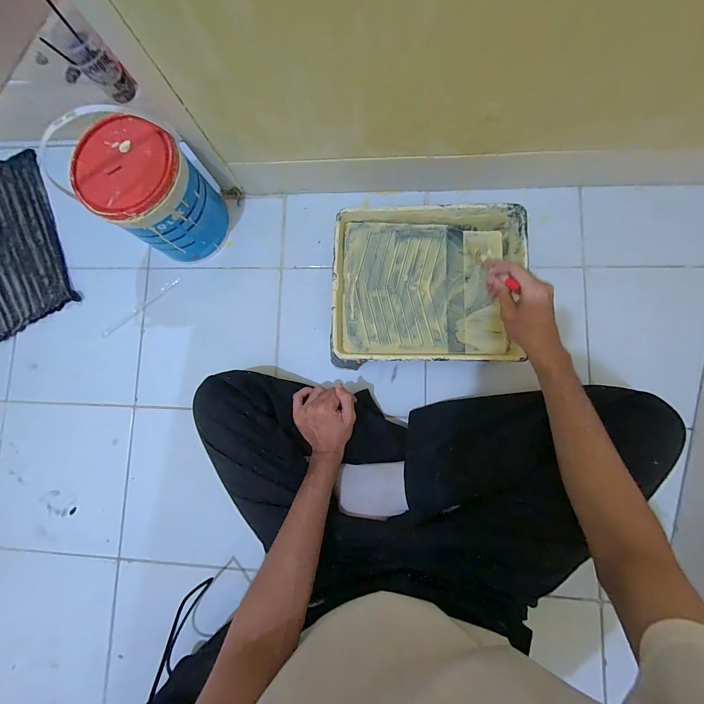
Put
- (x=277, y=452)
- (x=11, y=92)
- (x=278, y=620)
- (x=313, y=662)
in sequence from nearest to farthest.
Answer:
(x=313, y=662)
(x=278, y=620)
(x=277, y=452)
(x=11, y=92)

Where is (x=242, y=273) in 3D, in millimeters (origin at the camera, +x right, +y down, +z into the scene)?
(-239, -172, 699)

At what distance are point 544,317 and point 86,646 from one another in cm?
100.3

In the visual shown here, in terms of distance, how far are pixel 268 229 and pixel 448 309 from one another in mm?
407

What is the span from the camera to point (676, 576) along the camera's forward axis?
0.307m

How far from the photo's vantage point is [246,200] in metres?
0.682

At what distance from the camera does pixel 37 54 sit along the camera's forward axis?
0.746 meters

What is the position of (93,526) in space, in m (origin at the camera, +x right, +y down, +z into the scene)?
(-0.526, 0.354, 0.651)

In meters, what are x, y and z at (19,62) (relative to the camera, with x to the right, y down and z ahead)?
(-0.763, -0.664, 0.735)

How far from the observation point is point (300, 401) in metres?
0.528

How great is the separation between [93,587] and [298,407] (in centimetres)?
57.2

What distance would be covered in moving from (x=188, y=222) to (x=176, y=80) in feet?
0.660

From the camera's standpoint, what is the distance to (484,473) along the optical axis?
1.746 feet

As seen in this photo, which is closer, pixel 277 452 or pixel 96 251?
pixel 277 452

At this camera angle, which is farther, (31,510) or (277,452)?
(31,510)

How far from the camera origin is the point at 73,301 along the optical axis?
2.282 ft

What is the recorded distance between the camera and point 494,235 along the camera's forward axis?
628 mm

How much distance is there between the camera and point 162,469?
64.9 cm

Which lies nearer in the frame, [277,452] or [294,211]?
[277,452]

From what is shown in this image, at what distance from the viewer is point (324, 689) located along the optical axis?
0.273 metres

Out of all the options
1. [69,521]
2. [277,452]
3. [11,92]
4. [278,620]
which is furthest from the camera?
[11,92]

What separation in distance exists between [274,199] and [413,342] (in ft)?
1.372

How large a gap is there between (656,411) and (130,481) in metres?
0.906
